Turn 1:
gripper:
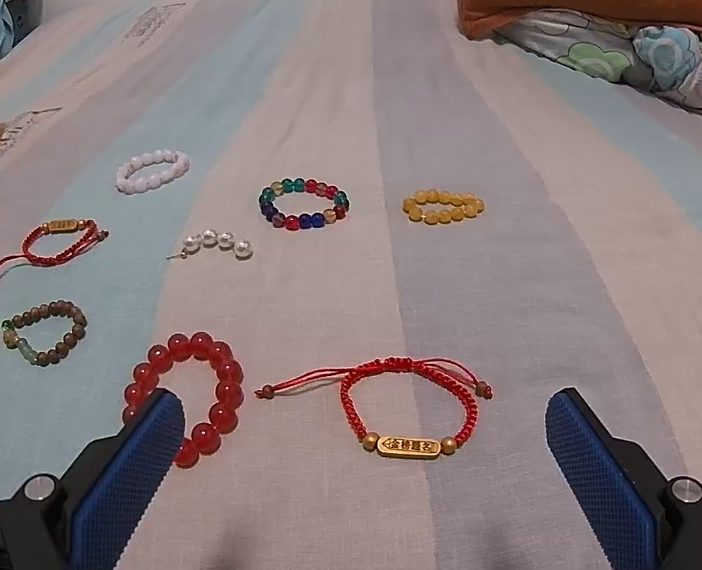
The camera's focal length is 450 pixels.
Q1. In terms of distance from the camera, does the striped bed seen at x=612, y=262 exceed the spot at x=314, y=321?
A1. Yes

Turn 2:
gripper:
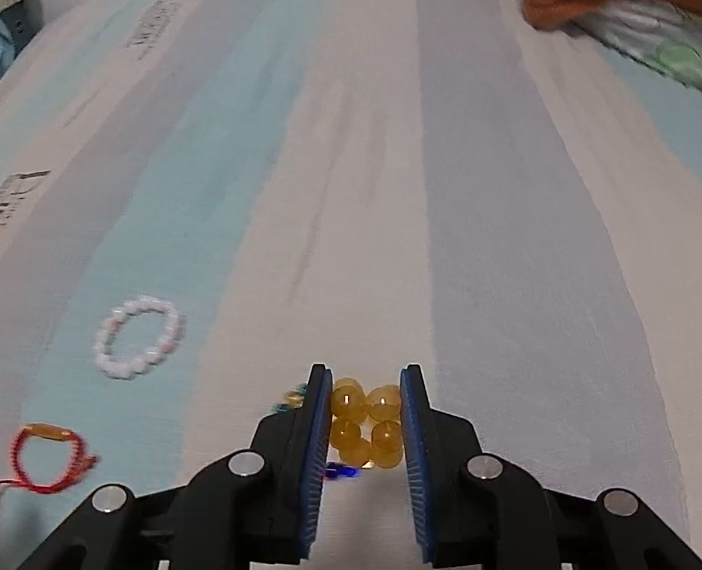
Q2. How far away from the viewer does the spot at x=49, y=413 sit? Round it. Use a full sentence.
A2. Seen from the camera, the spot at x=49, y=413 lies at a depth of 26 cm.

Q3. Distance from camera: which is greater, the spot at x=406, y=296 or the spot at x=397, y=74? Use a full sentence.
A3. Out of the spot at x=406, y=296 and the spot at x=397, y=74, the one further from the camera is the spot at x=397, y=74.

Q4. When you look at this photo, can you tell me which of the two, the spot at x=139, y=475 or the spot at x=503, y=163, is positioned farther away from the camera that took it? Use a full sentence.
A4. Of the spot at x=139, y=475 and the spot at x=503, y=163, the camera is farther from the spot at x=503, y=163.

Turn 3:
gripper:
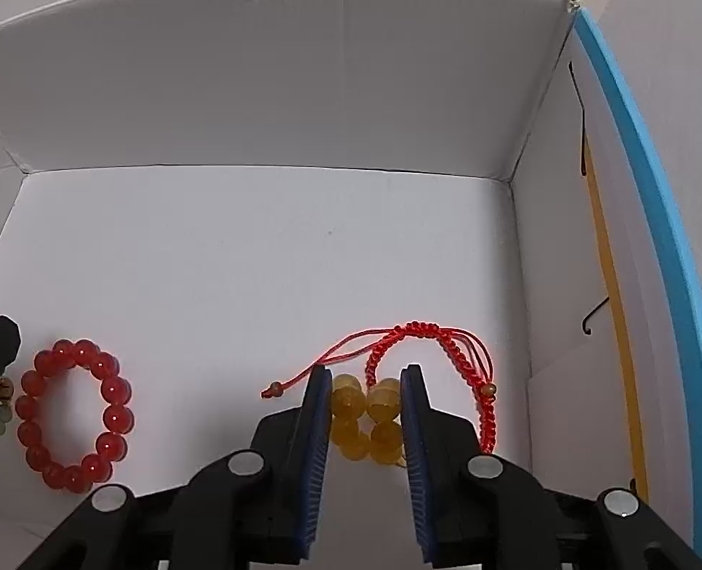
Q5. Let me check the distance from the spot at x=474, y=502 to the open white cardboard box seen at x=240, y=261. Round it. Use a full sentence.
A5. The distance separating the spot at x=474, y=502 and the open white cardboard box seen at x=240, y=261 is roughly 18 cm.

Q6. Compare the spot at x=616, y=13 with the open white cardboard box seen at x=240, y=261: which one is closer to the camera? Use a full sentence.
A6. Comparing the spot at x=616, y=13 and the open white cardboard box seen at x=240, y=261, the smaller distance from the camera belongs to the open white cardboard box seen at x=240, y=261.

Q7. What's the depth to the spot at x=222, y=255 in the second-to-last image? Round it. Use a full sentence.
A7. Relative to the camera, the spot at x=222, y=255 in the second-to-last image sits at a depth of 35 cm.

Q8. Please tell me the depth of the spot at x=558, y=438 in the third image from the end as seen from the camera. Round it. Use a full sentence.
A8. The spot at x=558, y=438 in the third image from the end lies at roughly 10 cm from the camera.

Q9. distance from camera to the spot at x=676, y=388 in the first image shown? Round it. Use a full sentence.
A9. The distance from the camera to the spot at x=676, y=388 in the first image shown is 21 cm.

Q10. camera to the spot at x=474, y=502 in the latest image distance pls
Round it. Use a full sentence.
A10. The spot at x=474, y=502 in the latest image is at a depth of 7 cm.

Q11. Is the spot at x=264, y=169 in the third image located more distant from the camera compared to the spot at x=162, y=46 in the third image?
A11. Yes

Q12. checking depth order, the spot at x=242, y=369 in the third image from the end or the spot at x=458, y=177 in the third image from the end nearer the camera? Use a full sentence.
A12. Depth-wise, of the spot at x=242, y=369 in the third image from the end and the spot at x=458, y=177 in the third image from the end, the nearer is the spot at x=242, y=369 in the third image from the end.

